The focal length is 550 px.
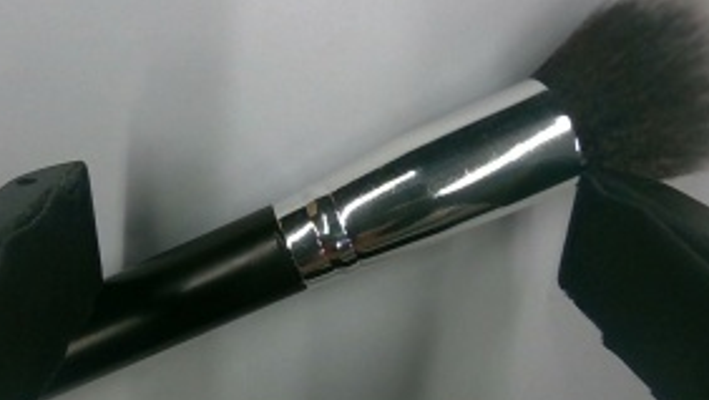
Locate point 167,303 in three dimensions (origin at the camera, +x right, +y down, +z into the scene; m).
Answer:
(-0.033, 0.018, 0.094)

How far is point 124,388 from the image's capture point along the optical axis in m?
0.11

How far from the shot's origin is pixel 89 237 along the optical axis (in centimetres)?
8.4

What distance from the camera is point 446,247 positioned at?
113mm

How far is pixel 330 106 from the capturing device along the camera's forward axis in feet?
0.35

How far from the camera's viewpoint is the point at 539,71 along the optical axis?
0.328ft

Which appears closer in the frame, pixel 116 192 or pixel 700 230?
pixel 700 230

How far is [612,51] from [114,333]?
95mm

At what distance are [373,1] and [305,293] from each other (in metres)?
0.06

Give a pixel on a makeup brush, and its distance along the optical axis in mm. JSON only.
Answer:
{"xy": [413, 194], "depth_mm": 95}

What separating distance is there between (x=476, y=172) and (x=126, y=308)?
0.06 m

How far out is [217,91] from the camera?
10.2 cm

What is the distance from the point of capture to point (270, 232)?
95 millimetres

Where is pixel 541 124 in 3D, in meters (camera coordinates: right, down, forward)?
(0.031, -0.012, 0.095)

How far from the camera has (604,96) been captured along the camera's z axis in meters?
0.10

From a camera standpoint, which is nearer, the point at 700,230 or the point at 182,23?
the point at 700,230
